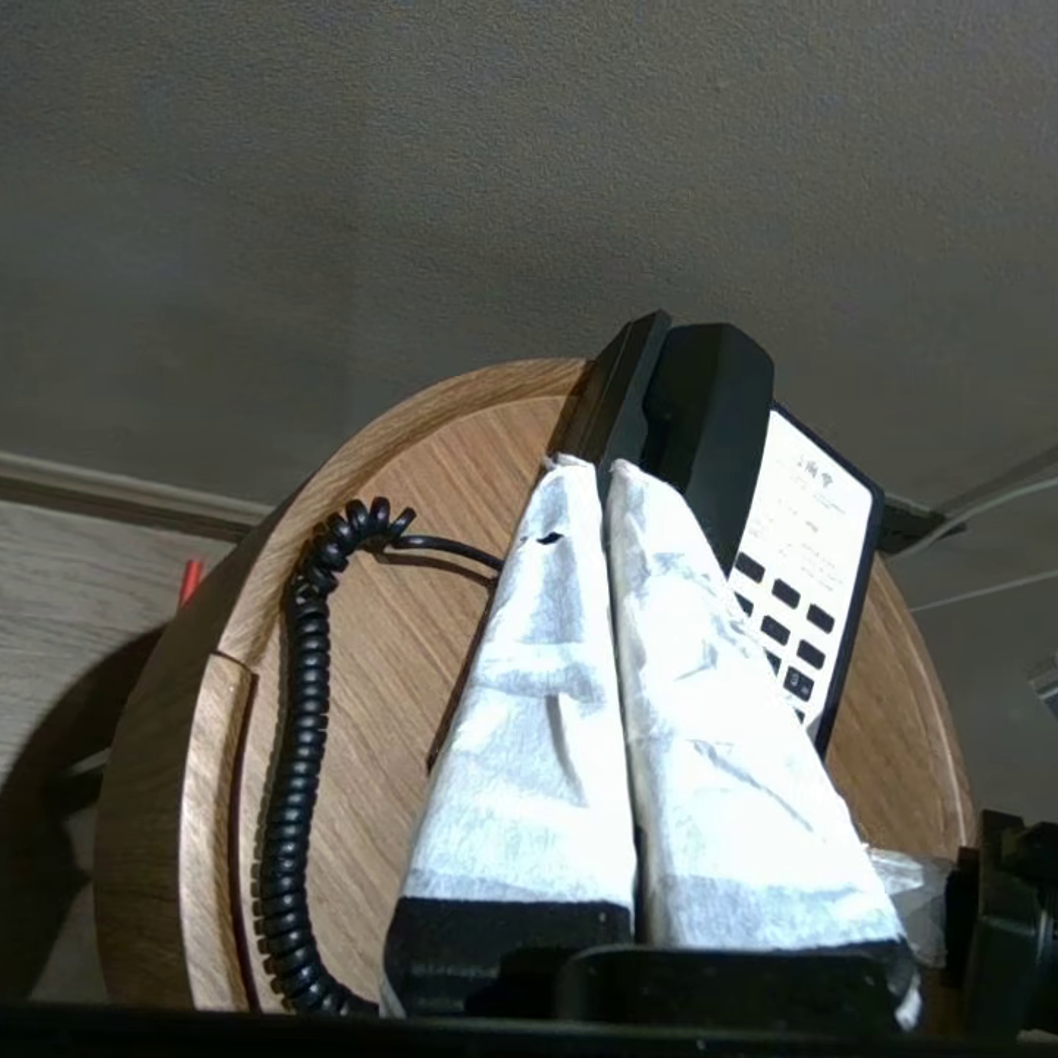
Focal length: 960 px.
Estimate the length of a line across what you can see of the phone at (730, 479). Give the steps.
True span ≈ 16.4 cm
Edge pixels: (611, 341), (856, 625)
Span in the image = √((856 − 611)² + (625 − 341)²) = 375 px
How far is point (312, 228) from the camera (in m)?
0.506
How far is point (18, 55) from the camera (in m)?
0.396
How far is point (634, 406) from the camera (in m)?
0.384
